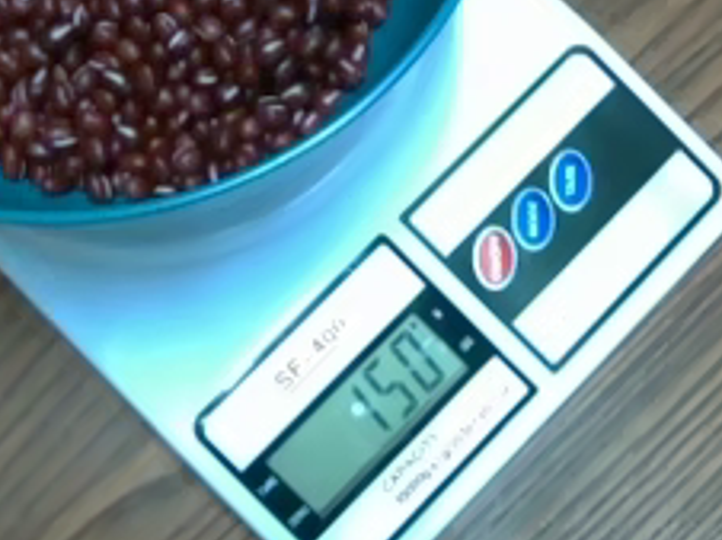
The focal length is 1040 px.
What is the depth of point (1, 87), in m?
0.236
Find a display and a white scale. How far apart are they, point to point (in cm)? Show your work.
Display: at (400, 378), depth ≈ 25.9 cm
White scale: at (349, 324), depth ≈ 25.9 cm
Difference in the image plane ≈ 1.9 cm
Depth difference = 25.9 - 25.9 = 0.0 cm
Distance = √(difference in the image plane² + depth difference²) = √(1.9² + 0.0²) = 1.9 cm
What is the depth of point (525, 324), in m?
0.263
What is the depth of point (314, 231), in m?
0.260
